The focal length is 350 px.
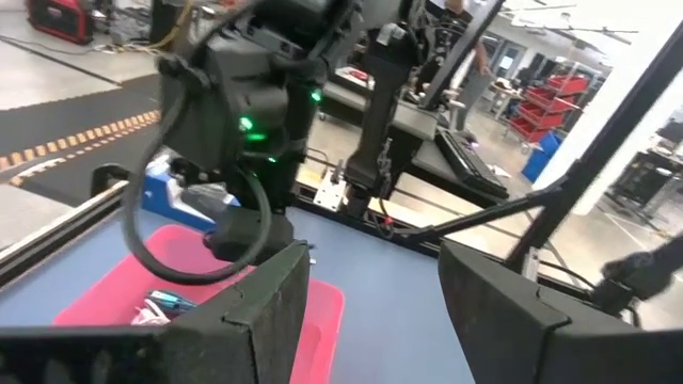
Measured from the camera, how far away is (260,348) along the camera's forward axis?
62 mm

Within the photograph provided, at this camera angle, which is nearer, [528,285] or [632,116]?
[528,285]

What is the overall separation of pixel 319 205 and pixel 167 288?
0.345m

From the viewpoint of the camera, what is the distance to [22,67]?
2.470 m

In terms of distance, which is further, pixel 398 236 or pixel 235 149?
pixel 398 236

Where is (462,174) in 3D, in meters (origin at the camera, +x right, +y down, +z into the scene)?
(0.343, -0.060, 1.004)

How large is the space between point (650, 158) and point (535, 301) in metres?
5.460

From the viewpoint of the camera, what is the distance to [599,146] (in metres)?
0.551

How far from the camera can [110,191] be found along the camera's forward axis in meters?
0.552

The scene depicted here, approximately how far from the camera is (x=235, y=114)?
0.699ft

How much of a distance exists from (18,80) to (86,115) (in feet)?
1.874

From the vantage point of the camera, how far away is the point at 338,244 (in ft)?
2.178

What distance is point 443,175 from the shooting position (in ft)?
3.324

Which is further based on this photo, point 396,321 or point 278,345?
point 396,321

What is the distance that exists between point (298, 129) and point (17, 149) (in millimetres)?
2226

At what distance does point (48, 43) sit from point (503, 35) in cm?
498.8

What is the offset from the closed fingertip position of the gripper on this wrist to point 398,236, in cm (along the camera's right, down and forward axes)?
(10.4, 6.8, 62.5)

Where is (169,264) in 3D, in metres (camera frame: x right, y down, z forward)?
(-0.242, 0.095, 0.474)

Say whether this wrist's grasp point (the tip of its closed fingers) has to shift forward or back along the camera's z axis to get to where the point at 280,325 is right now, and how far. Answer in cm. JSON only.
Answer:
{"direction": "back", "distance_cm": 3.7}

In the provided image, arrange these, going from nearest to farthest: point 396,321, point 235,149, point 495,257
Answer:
point 235,149 < point 396,321 < point 495,257

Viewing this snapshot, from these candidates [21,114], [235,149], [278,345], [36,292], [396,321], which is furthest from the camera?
[21,114]

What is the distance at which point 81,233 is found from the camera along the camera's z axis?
474 mm

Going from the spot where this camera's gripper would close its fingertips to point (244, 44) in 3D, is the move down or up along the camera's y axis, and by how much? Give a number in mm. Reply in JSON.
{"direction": "up", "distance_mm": 121}

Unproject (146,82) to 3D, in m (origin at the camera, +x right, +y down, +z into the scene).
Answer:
(-1.758, -0.999, 3.045)

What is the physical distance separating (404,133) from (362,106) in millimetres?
177

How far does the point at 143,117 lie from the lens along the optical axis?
248.0cm

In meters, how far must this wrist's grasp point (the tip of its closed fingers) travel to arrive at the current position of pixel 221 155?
0.154
